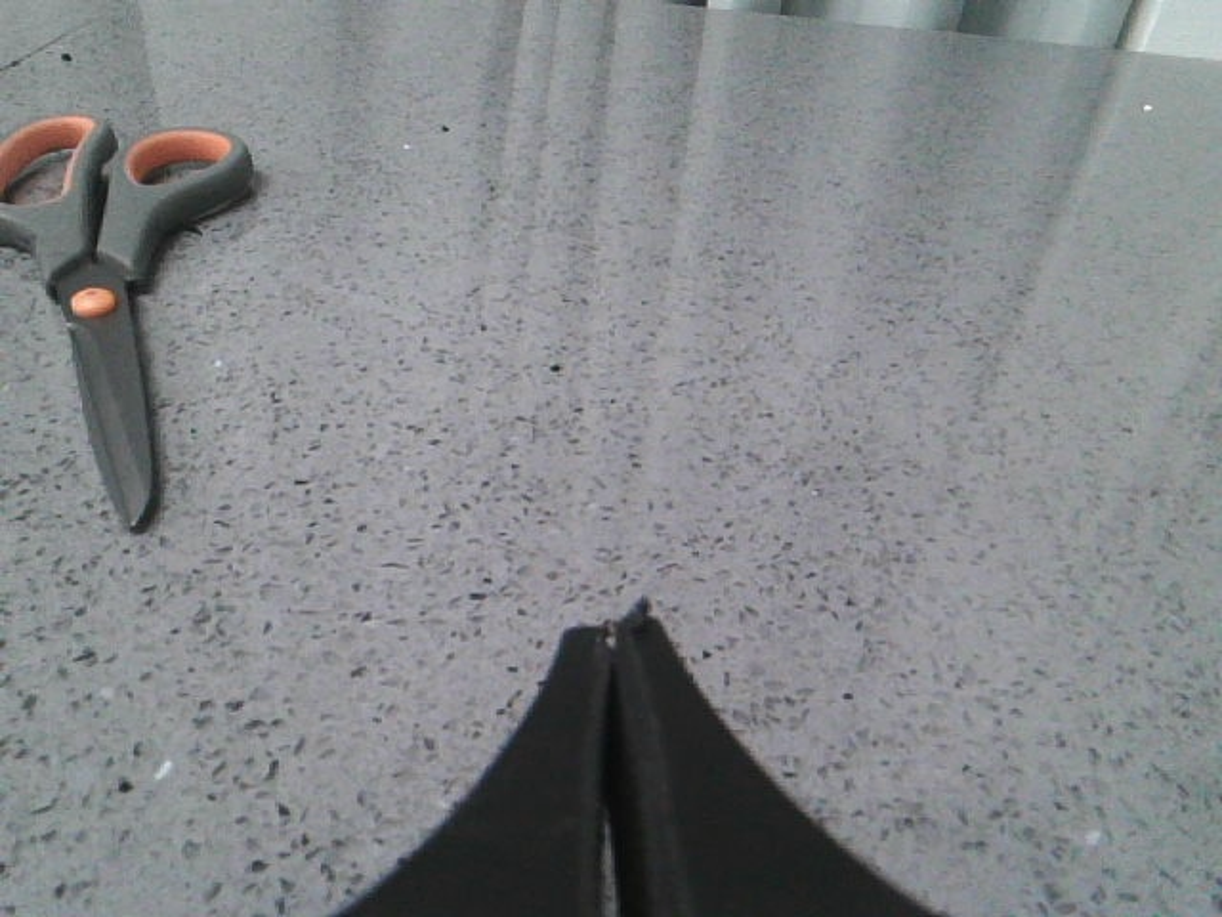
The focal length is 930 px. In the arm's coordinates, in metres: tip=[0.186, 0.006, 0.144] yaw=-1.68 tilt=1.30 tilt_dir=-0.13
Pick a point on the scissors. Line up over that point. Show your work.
Scissors: at (105, 249)
Going straight down, the gripper lands at: (612, 855)
Offset right in the image ≈ -0.133 m
Offset up in the image ≈ 0.161 m
Image right, in the arm's axes = (cos(yaw), sin(yaw)) = (cos(-1.68), sin(-1.68)) = (-0.109, -0.994)
Image up, in the arm's axes = (-sin(yaw), cos(yaw)) = (0.994, -0.109)
Move = offset right × image right + offset up × image up = -0.133 × (-0.109, -0.994) + 0.161 × (0.994, -0.109) = (0.175, 0.115) m
Target = tip + move = (0.186, 0.006) + (0.175, 0.115) = (0.361, 0.121) m
Length of the move = √(0.175² + 0.115²) = 0.209 m
Lined up before moving (within 0.02 m)? 0.209 ≥ 0.02, so no
